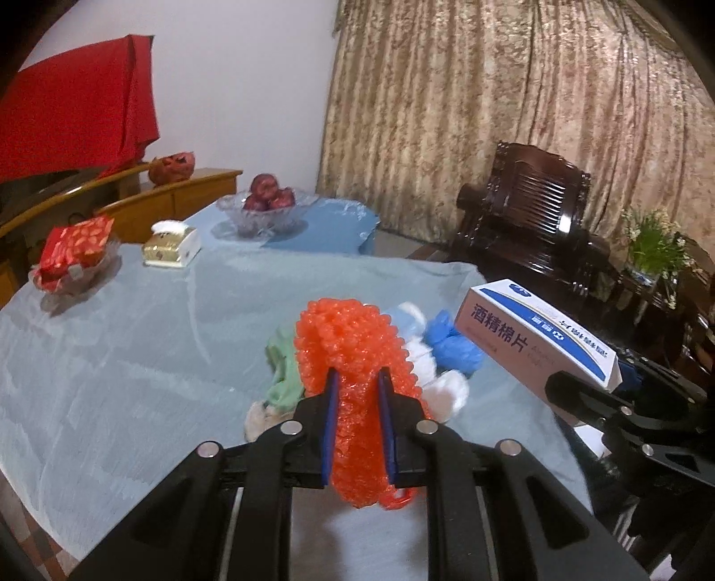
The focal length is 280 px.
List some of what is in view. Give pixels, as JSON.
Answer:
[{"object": "orange foam net", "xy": [349, 349]}]

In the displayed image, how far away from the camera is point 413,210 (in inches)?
84.05

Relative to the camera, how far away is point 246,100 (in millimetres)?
1398

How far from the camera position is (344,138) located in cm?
211.8

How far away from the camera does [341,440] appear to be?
4.25 inches

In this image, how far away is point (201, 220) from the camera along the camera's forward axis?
728mm

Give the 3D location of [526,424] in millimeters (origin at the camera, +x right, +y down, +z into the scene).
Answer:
(197, 141, 253)

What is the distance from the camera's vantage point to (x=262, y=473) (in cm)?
5.7

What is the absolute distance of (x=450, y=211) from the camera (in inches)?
78.16

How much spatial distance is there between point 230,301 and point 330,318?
0.327 meters

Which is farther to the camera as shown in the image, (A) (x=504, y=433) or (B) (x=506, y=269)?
(B) (x=506, y=269)

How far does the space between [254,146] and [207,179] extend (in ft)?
2.549

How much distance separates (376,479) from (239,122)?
2.071 meters

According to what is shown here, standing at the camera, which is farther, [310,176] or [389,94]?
[310,176]

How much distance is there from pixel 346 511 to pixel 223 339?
258 mm

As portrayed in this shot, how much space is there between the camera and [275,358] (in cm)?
31.2

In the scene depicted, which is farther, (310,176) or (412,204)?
(310,176)

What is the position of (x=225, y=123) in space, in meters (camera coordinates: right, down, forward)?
(-0.882, -1.196, 1.368)
